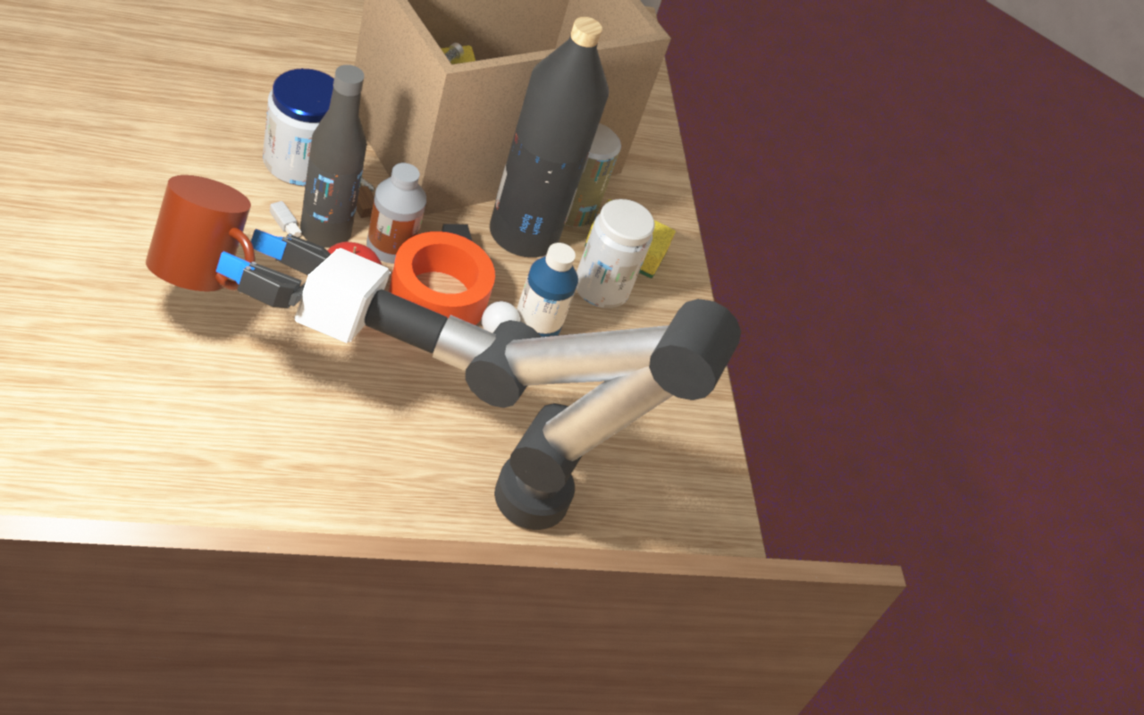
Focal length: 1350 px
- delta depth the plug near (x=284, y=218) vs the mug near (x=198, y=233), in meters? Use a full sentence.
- The camera's distance to the plug near (x=284, y=218) is greater than its distance to the mug near (x=198, y=233) by 0.25 m.
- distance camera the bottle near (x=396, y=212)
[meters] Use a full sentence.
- Measured from the camera, the bottle near (x=396, y=212) is 1.51 m away.
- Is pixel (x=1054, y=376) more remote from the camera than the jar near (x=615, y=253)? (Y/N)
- Y.
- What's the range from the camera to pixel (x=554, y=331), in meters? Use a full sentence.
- From where the picture was taken, pixel (x=554, y=331) is about 1.54 m away.
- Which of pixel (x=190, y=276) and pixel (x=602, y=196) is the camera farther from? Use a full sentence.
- Between pixel (x=190, y=276) and pixel (x=602, y=196), the more distant from the lens is pixel (x=602, y=196).
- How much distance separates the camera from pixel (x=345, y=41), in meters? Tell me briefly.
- The image puts pixel (x=345, y=41) at a depth of 1.80 m.
